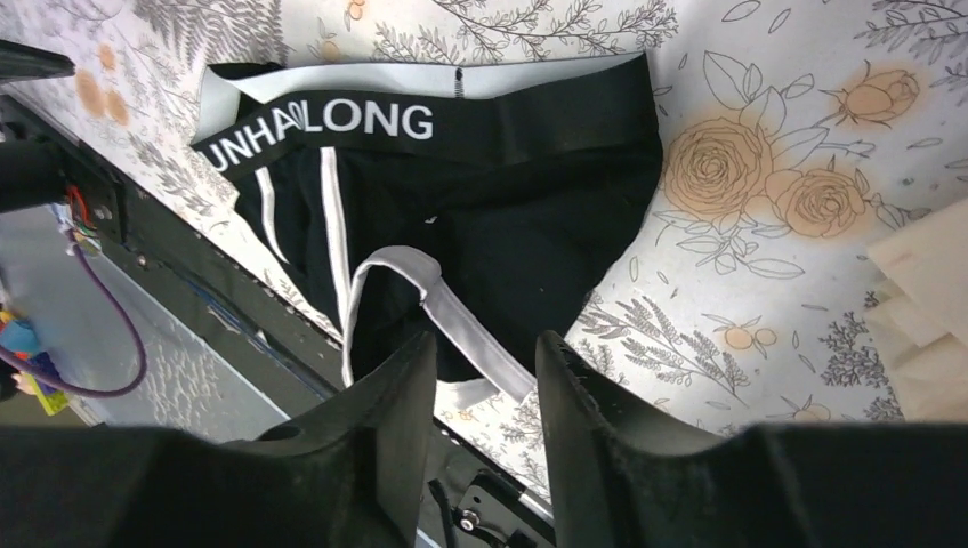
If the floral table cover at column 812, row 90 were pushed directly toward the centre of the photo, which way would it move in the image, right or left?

Left.

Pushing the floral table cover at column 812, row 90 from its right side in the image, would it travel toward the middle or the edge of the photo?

The middle.

